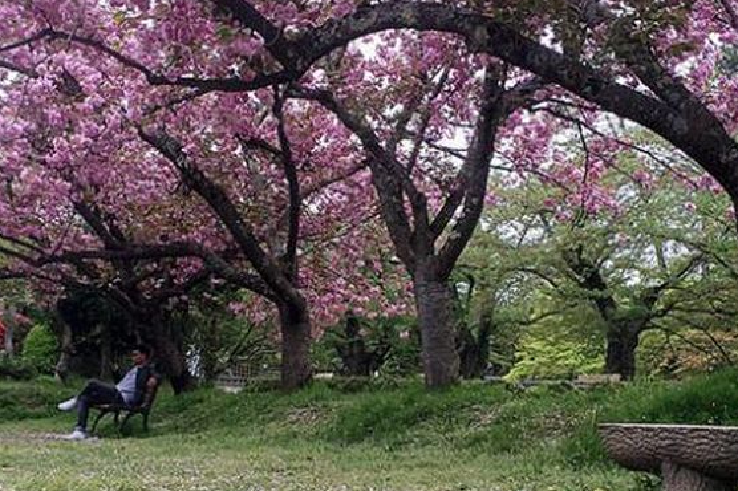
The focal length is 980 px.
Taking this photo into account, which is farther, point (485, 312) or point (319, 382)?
point (485, 312)

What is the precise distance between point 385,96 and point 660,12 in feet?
18.3

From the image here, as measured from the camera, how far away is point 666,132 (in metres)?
7.23

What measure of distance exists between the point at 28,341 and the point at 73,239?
11360 mm

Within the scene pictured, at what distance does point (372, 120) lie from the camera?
1255 cm

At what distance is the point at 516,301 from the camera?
2122 cm

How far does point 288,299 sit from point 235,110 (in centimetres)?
303

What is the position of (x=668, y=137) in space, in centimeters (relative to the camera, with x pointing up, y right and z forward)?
(81, 223, 726)

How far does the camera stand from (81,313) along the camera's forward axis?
21.4m

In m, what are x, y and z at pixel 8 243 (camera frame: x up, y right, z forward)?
(0.03, -5.83, 15.95)

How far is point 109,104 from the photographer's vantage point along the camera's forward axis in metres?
10.6

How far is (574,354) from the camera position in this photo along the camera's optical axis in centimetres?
2261

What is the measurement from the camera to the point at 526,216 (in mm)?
19650

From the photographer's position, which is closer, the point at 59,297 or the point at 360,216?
the point at 360,216

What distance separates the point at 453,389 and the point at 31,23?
571cm

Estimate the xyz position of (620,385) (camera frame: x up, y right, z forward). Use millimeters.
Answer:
(-1408, 2531, 9859)

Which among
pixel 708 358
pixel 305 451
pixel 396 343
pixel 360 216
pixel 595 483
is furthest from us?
pixel 396 343

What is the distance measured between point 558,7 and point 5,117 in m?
5.32

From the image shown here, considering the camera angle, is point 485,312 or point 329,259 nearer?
point 329,259

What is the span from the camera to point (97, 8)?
989 cm

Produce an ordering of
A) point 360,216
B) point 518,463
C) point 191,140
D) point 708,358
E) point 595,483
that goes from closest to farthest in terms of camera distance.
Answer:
point 595,483 → point 518,463 → point 191,140 → point 360,216 → point 708,358

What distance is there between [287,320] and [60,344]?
12.3 m

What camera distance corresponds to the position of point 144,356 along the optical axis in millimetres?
13172
